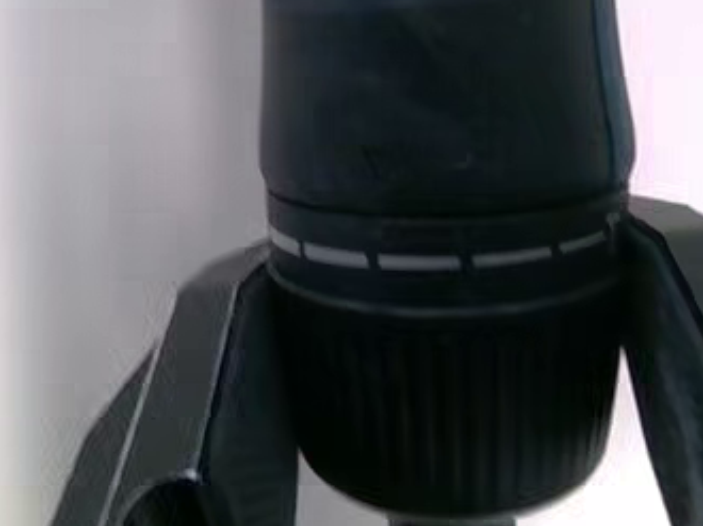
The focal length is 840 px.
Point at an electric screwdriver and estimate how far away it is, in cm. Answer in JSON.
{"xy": [446, 148], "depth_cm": 7.2}
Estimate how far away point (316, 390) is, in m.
0.083
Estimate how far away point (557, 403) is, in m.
0.080
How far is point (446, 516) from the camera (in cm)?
8.3
